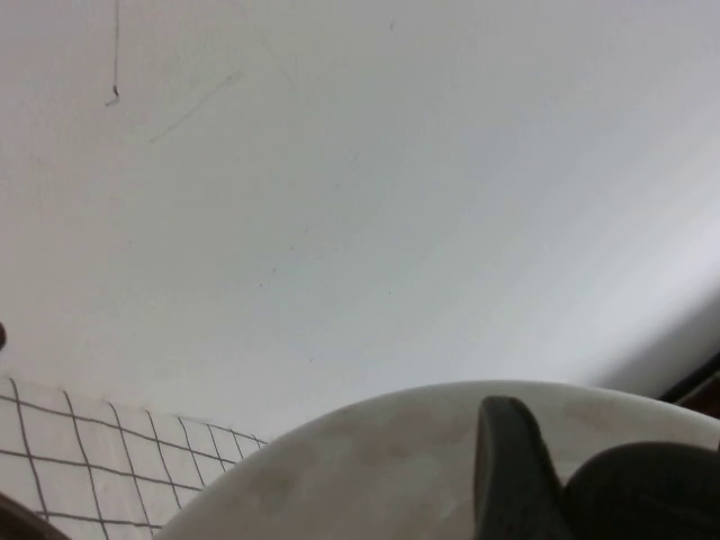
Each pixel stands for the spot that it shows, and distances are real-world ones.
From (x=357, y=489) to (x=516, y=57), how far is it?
408mm

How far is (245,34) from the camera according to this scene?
348 millimetres

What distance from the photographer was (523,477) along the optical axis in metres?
0.085

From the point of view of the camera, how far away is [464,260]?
0.679 m

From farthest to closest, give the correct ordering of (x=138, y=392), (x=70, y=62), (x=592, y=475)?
(x=138, y=392), (x=70, y=62), (x=592, y=475)

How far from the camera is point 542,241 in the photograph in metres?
0.742

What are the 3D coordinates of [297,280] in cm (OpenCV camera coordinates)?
(-4.8, 0.1, 55.4)

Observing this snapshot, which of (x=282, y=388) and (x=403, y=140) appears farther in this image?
(x=282, y=388)

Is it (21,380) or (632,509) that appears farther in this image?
(21,380)

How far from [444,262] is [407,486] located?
0.528 meters

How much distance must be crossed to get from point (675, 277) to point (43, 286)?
0.997 m

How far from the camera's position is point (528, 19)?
0.454 meters

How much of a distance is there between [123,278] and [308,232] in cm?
13.7

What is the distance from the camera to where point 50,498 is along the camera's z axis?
0.459 meters

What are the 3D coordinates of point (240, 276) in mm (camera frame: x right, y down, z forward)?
(-87, -2, 509)

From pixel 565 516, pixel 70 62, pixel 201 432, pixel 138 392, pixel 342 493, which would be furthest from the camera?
pixel 201 432

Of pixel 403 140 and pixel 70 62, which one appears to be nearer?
pixel 70 62

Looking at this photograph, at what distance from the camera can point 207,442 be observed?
2.270 feet

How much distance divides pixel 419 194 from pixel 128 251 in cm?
23.1

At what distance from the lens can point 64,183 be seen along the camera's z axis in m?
0.364

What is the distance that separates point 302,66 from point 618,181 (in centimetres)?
46.0

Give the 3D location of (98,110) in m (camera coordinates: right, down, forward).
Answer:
(-0.127, -0.083, 0.339)

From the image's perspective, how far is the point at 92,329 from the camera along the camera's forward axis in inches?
18.68
